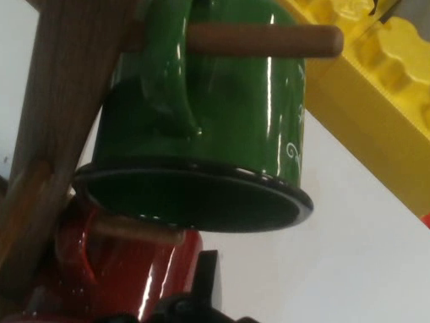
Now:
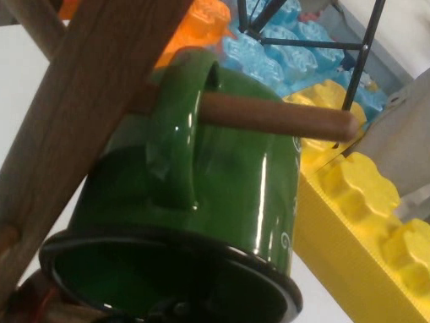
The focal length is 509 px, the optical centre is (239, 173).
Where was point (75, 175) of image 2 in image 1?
[87, 113]
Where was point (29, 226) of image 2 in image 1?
[58, 159]
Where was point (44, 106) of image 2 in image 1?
[43, 57]
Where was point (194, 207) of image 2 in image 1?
[199, 132]
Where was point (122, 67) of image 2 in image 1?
[104, 14]
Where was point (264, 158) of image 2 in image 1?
[264, 75]
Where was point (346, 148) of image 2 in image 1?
[384, 13]
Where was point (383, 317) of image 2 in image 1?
[428, 183]
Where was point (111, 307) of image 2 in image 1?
[146, 217]
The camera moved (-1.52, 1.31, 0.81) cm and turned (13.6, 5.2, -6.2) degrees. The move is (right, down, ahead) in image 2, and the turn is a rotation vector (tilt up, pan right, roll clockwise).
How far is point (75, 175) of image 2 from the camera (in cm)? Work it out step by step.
Match in image 1: (87, 113)
Lens distortion: small
Without the rotation = (87, 113) rotated by (-13.6, -5.2, 6.2) degrees = (37, 215)
Disparity in y = 215 - 175 = 40 px
Pixels from centre = 215 - 173 = 42 px
Depth = (focal length * move down - pixels from centre * move ahead) / disparity = (509 * 1.31 - 42 * 0.81) / 40 = (666.79 - 34.02) / 40 = 632.77 / 40 = 15.8 cm
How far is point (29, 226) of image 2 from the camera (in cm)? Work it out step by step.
Match in image 1: (58, 159)
Lens distortion: small
Without the rotation = (58, 159) rotated by (-13.6, -5.2, 6.2) degrees = (-4, 260)
Disparity in y = 260 - 226 = 34 px
Pixels from centre = 260 - 173 = 87 px
Depth = (focal length * move down - pixels from centre * move ahead) / disparity = (509 * 1.31 - 87 * 0.81) / 34 = (666.79 - 70.47) / 34 = 596.32 / 34 = 17.5 cm
